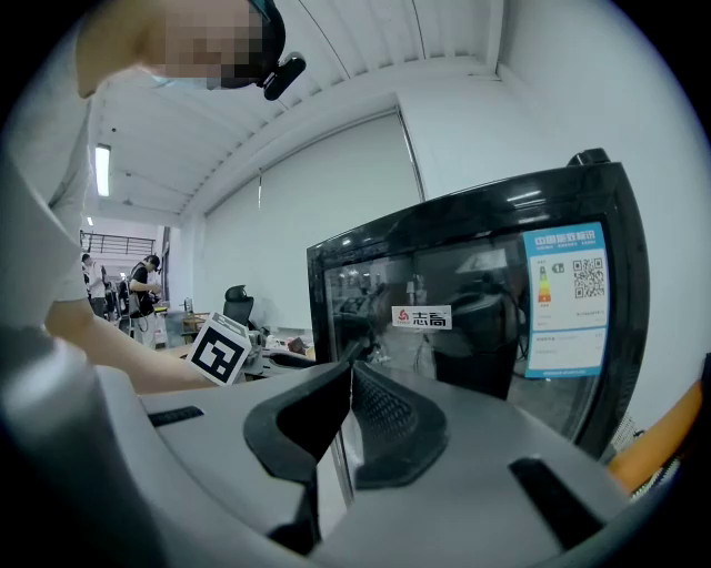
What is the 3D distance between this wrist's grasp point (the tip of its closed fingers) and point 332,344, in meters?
0.134

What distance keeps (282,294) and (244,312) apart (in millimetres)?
429

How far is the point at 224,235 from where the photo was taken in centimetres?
211.5

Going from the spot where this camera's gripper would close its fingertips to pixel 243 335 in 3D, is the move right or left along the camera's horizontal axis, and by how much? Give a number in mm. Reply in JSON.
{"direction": "left", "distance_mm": 143}

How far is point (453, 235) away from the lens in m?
0.125

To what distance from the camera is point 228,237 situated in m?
2.072

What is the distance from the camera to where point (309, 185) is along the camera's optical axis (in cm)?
150.4

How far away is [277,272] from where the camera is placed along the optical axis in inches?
65.92

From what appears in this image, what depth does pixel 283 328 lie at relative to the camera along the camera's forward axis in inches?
65.96

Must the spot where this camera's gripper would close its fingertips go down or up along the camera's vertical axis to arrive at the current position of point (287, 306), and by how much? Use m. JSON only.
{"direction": "down", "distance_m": 0.216}

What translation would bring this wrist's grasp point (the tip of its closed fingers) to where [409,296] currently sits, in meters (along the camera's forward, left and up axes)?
(0.050, -0.059, 0.037)

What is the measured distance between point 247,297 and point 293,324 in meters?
0.565

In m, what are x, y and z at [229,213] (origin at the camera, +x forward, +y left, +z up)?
(2.085, 1.922, 1.026)

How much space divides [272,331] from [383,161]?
203.2 centimetres

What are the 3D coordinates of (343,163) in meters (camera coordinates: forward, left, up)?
(1.360, 0.110, 1.088)

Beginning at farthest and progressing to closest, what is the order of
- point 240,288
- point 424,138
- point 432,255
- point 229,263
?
1. point 229,263
2. point 240,288
3. point 424,138
4. point 432,255

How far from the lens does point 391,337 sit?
0.167m

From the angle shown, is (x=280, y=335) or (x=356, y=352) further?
(x=280, y=335)

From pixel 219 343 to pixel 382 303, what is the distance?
19.7 cm

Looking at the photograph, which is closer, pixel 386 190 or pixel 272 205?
pixel 386 190

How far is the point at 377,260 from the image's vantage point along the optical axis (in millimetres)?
178

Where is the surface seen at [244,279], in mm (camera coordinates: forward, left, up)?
(1905, 1414, 22)

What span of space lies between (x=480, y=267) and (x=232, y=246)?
8.797 ft

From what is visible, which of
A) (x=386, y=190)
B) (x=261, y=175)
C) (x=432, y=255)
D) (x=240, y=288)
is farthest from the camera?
(x=261, y=175)

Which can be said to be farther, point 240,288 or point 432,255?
point 240,288

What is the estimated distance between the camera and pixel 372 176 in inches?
49.72

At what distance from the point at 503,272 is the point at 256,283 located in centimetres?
215.3
